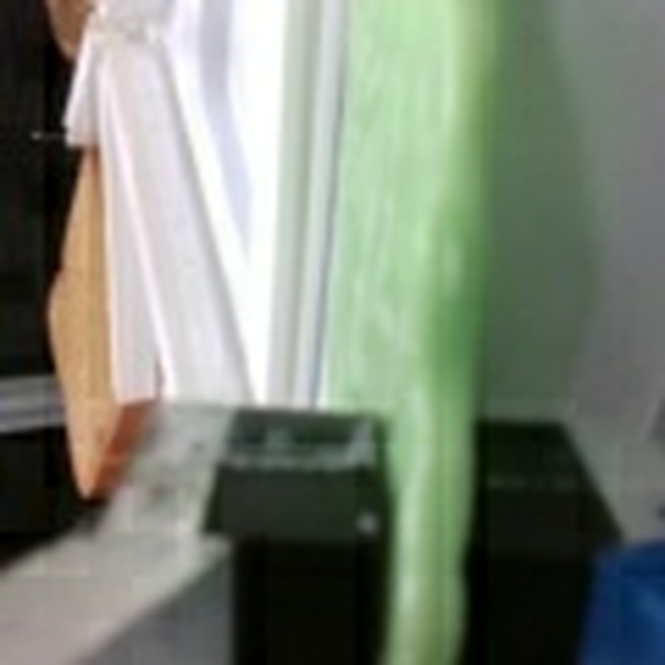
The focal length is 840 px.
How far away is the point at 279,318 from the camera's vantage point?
0.12 m

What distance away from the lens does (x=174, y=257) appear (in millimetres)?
140

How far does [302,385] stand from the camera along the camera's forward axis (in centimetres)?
12.5

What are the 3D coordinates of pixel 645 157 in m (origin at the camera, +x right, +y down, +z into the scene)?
(0.020, -0.014, 0.058)

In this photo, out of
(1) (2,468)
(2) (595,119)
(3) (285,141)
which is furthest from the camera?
(1) (2,468)

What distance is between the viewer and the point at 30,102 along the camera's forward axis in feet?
1.97

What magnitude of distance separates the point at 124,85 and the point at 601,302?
0.12m

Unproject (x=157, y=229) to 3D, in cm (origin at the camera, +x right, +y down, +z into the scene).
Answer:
(-3.4, -2.2, 14.2)

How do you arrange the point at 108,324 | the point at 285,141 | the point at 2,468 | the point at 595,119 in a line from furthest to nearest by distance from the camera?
the point at 2,468, the point at 108,324, the point at 285,141, the point at 595,119

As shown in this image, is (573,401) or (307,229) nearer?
(573,401)

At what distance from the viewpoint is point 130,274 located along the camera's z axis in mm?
190

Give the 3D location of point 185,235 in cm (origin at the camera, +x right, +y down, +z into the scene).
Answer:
(-2.9, -2.1, 14.2)

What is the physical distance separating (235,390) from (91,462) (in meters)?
0.15

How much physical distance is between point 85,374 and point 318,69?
0.597 ft

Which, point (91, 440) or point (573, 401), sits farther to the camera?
point (91, 440)

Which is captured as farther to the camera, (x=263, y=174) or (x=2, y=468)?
(x=2, y=468)

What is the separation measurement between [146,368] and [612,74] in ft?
0.54

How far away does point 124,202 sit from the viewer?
0.595ft

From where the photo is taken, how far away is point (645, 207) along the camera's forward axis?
60 mm

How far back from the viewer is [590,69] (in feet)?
0.18

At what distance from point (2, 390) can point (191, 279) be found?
0.45 meters

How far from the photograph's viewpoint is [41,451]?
0.76 metres
